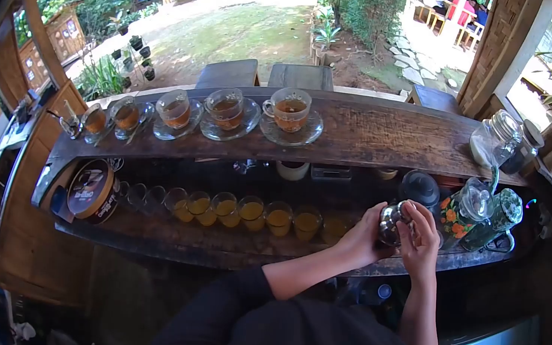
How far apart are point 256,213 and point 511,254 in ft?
2.795

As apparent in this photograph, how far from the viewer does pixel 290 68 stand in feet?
3.630

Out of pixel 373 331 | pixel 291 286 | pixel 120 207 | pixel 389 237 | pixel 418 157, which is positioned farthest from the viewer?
pixel 120 207

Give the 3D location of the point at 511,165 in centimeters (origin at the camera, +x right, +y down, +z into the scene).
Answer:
(66.0, -3.8, 39.4)

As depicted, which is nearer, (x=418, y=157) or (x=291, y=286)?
(x=291, y=286)

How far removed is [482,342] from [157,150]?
1.044 m

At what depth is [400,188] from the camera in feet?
1.399

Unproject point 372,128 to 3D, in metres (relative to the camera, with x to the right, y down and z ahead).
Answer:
(0.226, -0.108, 0.506)

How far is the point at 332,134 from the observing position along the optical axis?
0.498 m

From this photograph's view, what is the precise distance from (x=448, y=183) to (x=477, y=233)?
219 mm

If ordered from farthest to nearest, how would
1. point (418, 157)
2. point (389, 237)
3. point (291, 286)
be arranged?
1. point (418, 157)
2. point (389, 237)
3. point (291, 286)

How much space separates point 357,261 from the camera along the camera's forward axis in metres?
0.346

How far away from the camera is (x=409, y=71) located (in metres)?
2.420

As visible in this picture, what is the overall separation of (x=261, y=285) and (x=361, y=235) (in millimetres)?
189

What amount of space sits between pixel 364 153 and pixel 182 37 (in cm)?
544.3

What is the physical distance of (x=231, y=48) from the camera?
3505mm

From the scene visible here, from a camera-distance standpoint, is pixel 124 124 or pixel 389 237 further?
pixel 124 124

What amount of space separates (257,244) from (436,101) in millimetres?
1149

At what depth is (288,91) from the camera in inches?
18.67

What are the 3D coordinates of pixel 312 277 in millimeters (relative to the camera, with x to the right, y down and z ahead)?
(56, 169, 341)

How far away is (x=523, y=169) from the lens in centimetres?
38.3

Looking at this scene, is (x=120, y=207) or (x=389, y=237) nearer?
(x=389, y=237)

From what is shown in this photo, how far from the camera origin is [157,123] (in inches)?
20.84
